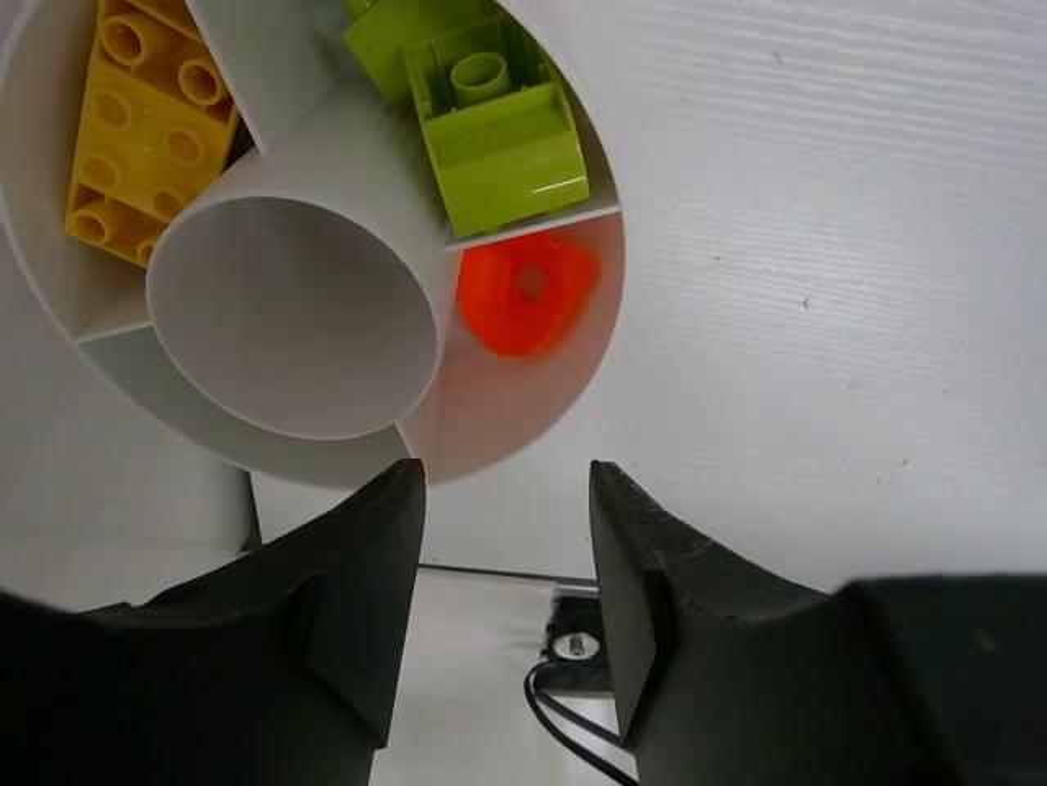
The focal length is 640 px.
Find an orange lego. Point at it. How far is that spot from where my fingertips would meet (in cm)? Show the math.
Where the fingertips would meet: at (503, 472), depth ~ 14.9 cm
Orange lego: at (157, 118), depth ~ 14.3 cm
Ahead = object depth - fingertip depth = 14.3 - 14.9 = -0.6 cm
Right of the fingertips ~ -7.8 cm
Down from the fingertips ~ -8.0 cm
Straight-line distance = sqrt(ahead**2 + right**2 + down**2) = sqrt((-0.6)**2 + (-7.8)**2 + (-8.0)**2) = 11.2 cm
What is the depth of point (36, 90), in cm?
13.4
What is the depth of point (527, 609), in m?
0.39
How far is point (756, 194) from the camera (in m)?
0.24
